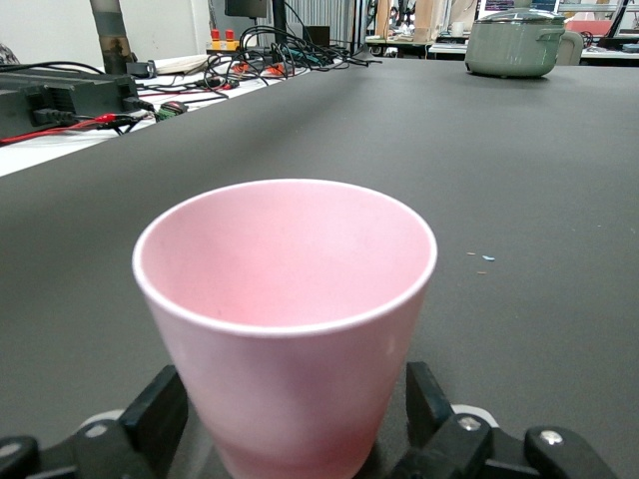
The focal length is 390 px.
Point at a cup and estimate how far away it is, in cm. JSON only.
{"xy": [283, 286], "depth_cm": 14.5}
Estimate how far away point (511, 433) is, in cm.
13.9
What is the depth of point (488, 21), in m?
1.034
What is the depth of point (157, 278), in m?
0.095
